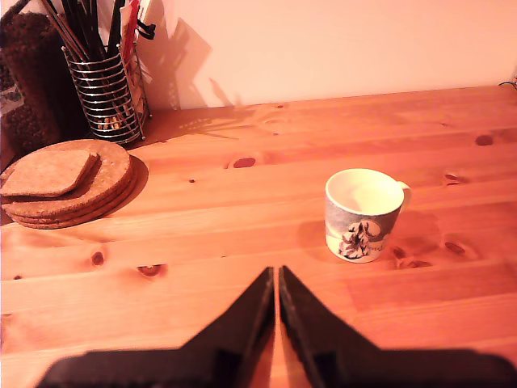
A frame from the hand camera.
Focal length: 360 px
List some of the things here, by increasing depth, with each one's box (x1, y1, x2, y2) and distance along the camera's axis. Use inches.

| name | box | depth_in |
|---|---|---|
| round cork trivet | [6, 167, 137, 224] | 17.5 |
| square cork coaster | [0, 150, 98, 197] | 18.2 |
| round cork trivet | [11, 176, 137, 230] | 19.2 |
| round cork trivet | [2, 139, 131, 217] | 19.3 |
| metal wire utensil holder | [62, 44, 151, 144] | 21.7 |

